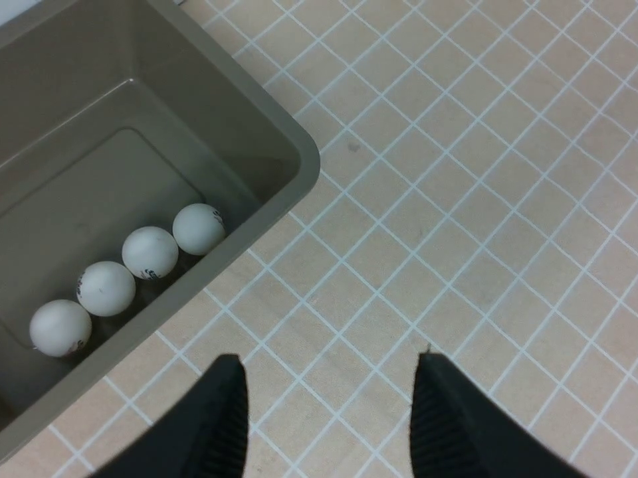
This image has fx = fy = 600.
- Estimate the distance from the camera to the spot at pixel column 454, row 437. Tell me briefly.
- Close to 9.1 centimetres.
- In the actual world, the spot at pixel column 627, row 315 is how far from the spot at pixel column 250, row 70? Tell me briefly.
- Approximately 39.2 centimetres.
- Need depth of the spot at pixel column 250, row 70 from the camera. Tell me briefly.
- Its depth is about 53.7 centimetres.
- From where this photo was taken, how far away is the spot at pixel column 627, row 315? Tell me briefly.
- It's about 51.7 centimetres away.
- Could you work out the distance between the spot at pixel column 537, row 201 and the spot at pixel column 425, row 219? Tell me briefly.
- I'd say 10.8 centimetres.
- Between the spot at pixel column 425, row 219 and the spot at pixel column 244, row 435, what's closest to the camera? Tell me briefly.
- The spot at pixel column 244, row 435.
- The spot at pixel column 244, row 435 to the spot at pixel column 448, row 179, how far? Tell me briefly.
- roughly 45.0 centimetres
